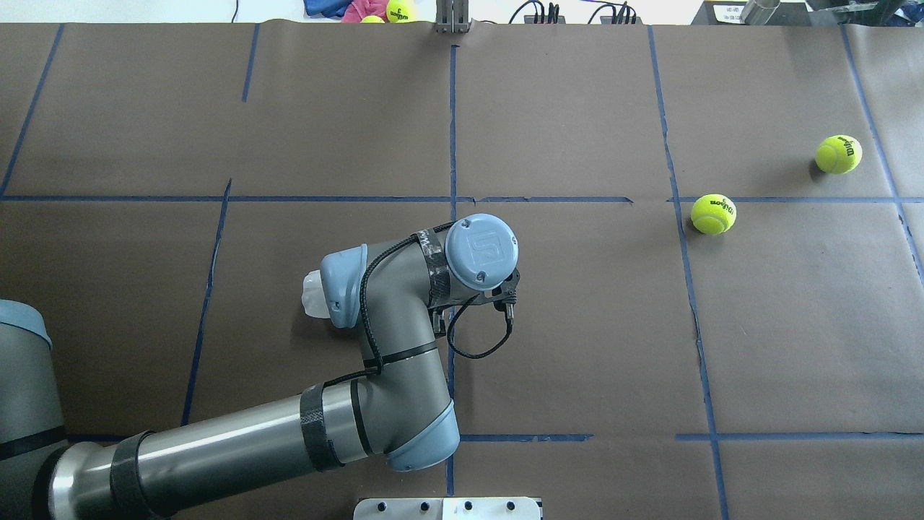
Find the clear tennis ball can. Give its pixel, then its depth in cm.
(312, 297), 76.6 cm
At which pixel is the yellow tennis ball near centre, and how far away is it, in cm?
(714, 214), 82.5 cm
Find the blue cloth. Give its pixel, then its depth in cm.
(334, 8), 117.3 cm
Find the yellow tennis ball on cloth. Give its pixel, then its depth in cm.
(397, 11), 111.9 cm
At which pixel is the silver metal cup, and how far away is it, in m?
(756, 12), 1.079 m
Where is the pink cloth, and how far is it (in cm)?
(356, 10), 115.9 cm
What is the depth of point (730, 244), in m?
0.87
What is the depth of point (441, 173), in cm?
91.9
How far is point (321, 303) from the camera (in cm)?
76.8
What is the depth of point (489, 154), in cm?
93.5
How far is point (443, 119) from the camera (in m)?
0.95
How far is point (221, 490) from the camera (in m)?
0.46
